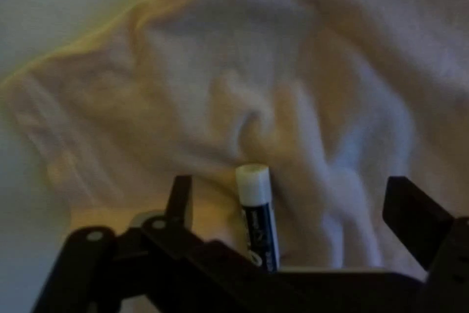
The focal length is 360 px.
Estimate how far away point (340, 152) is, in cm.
20.0
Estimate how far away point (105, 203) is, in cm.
24.3
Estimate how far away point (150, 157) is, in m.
0.224
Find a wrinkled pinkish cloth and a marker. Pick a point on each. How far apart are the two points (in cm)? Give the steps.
Wrinkled pinkish cloth: at (347, 107), depth ≈ 19.2 cm
Marker: at (259, 229), depth ≈ 21.2 cm
Gap across the image ≈ 8.3 cm
Depth gap = 21.2 - 19.2 = 2.0 cm
Total distance = √(gap across the image² + depth gap²) = √(8.3² + 2.0²) = 8.5 cm
